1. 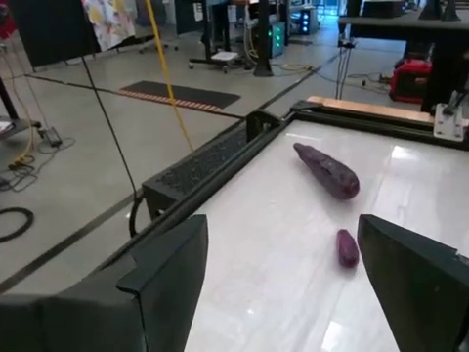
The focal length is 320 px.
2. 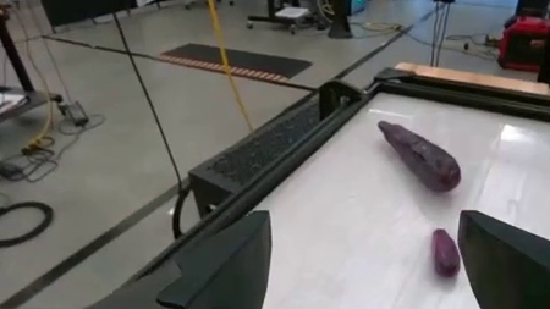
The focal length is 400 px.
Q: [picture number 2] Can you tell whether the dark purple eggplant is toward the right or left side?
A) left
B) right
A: B
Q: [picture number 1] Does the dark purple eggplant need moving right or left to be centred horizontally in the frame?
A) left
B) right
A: A
